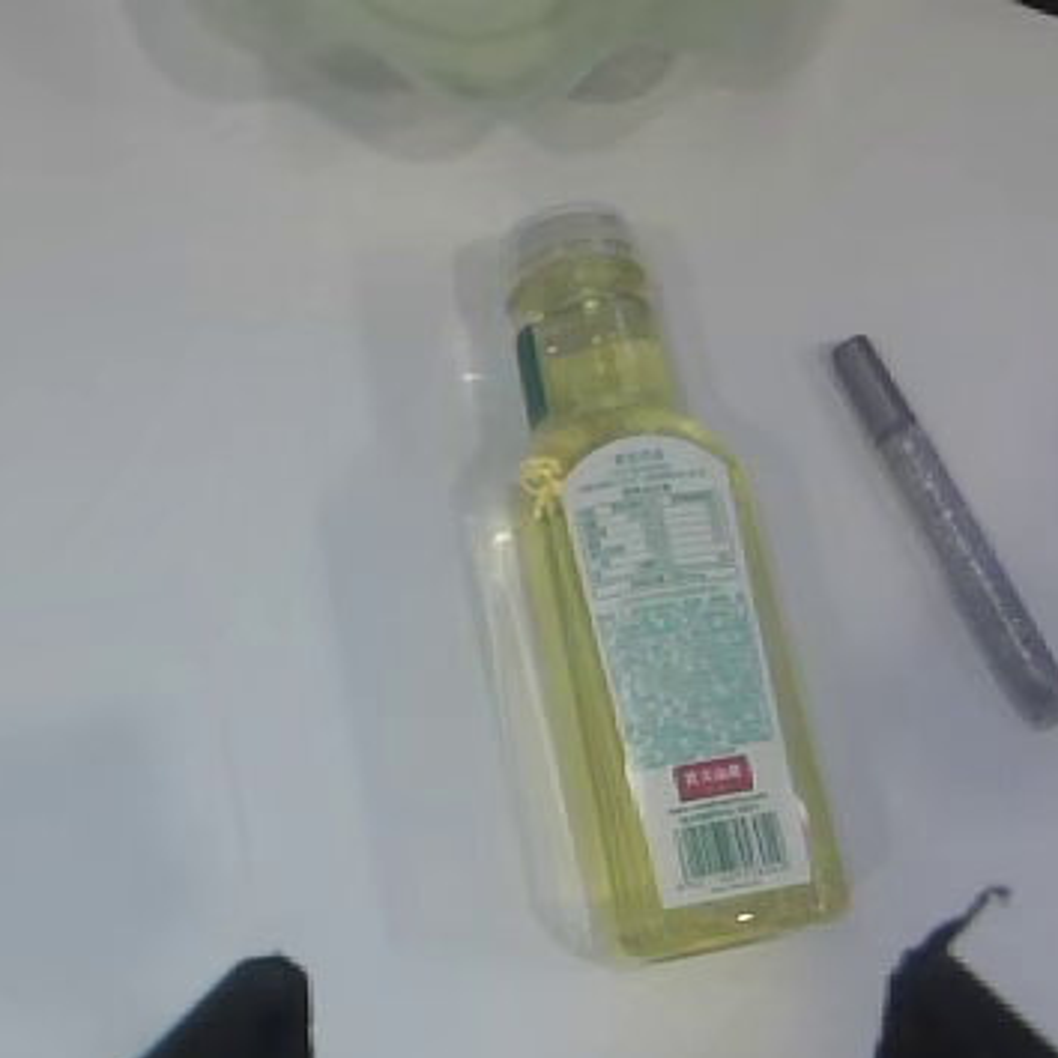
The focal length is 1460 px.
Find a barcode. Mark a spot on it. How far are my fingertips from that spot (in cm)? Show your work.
Where the fingertips would meet: pixel (598, 1055), depth ~ 12.0 cm
Barcode: pixel (736, 844), depth ~ 34.5 cm
Forward = object depth - fingertip depth = 34.5 - 12.0 = 22.5 cm
Right of the fingertips ~ 3.7 cm
Down from the fingertips ~ 1.0 cm
Straight-line distance = sqrt(forward**2 + right**2 + down**2) = sqrt(22.5**2 + 3.7**2 + 1.0**2) = 22.8 cm
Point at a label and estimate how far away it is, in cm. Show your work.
Location: (650, 500)
Edge pixels: (635, 440), (735, 895)
Size in the image = sqrt((735 - 635)**2 + (895 - 440)**2) = 466 px
True size ~ 11.6 cm
Depth = focal length * true size / size in the image = 1460 * 11.6 / 466 = 36.3 cm
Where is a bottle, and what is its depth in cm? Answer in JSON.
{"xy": [676, 724], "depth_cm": 35.2}
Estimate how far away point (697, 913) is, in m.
0.341
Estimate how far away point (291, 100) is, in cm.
45.4
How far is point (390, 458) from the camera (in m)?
0.427
